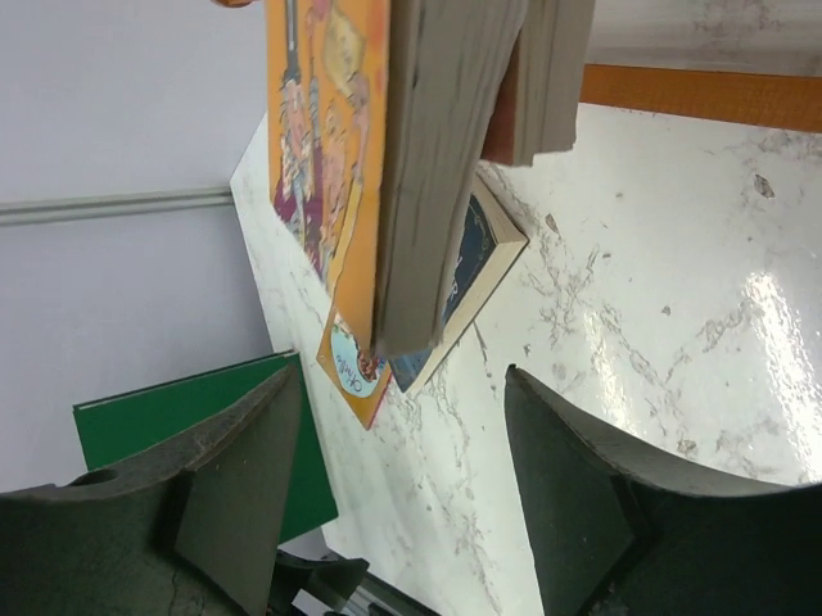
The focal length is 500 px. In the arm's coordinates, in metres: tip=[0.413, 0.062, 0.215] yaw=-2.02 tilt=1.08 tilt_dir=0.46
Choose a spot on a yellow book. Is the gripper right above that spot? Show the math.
Yellow book: pixel (326, 44)
Going straight down, the gripper lands at: (725, 284)
Gap right in the picture ≈ -0.015 m
Gap up in the picture ≈ 0.091 m
Picture right, in the arm's axes = (cos(yaw), sin(yaw)) = (cos(-2.02), sin(-2.02)) = (-0.434, -0.901)
Picture up, in the arm's axes = (-sin(yaw), cos(yaw)) = (0.901, -0.434)
Move = gap right · picture right + gap up · picture up = -0.015 · (-0.434, -0.901) + 0.091 · (0.901, -0.434) = (0.089, -0.026) m
Goal = tip + move = (0.413, 0.062) + (0.089, -0.026) = (0.502, 0.036) m
Length of the move = √(0.089² + (-0.026)²) = 0.093 m
Lined up (within 0.02 m)? 0.093 ≥ 0.02, so no
